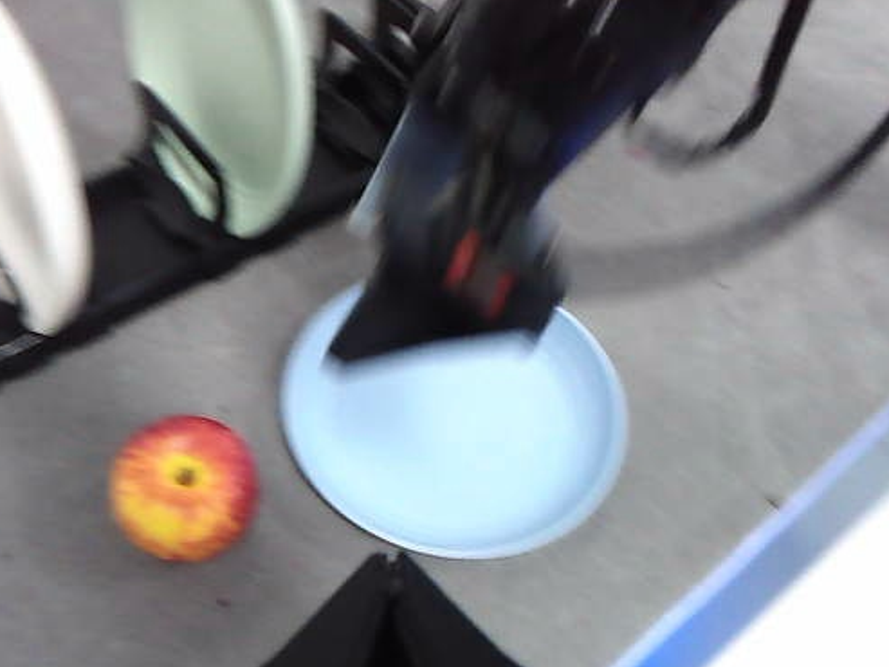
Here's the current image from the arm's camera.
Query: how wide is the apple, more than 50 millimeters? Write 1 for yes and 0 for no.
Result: 1
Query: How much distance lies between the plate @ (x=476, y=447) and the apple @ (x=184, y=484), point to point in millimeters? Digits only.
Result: 171
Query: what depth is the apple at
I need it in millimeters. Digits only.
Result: 413
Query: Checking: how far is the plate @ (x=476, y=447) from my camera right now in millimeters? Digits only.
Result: 483
